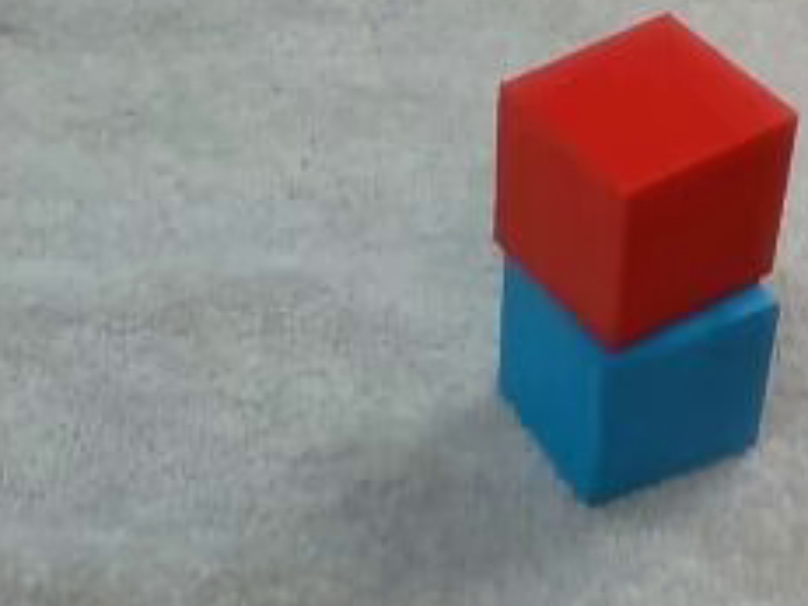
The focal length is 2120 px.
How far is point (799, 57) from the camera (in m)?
0.520
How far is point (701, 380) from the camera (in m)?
0.411
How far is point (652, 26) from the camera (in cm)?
40.4
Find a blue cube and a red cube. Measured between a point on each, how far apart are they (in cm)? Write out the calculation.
Blue cube: at (666, 408), depth ~ 41.2 cm
Red cube: at (641, 148), depth ~ 38.0 cm
Offset in the image plane ~ 4.6 cm
Depth offset = 41.2 - 38.0 = 3.2 cm
Straight-line distance = sqrt(offset in the image plane**2 + depth offset**2) = sqrt(4.6**2 + 3.2**2) = 5.6 cm
